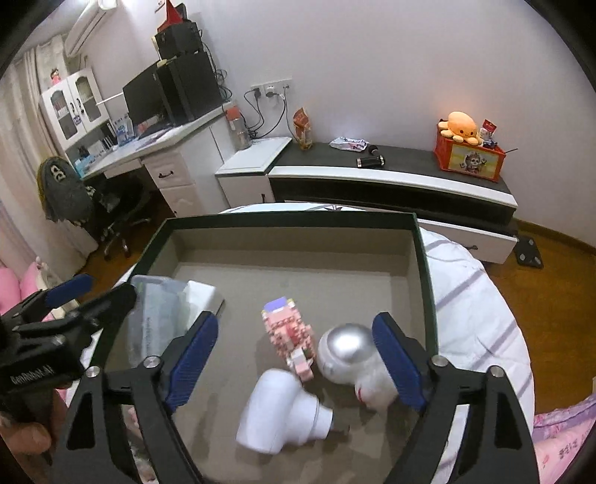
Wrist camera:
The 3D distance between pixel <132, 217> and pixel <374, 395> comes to 229 centimeters.
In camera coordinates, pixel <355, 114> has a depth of 98 centimeters.
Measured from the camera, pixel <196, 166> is 97 centimeters away.
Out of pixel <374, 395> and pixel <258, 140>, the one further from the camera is pixel <258, 140>.
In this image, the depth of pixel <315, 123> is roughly 109 centimeters.
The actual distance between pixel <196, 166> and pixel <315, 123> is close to 66 centimeters.
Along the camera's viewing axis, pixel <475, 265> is 19 centimeters out.
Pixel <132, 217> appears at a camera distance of 174 centimeters.
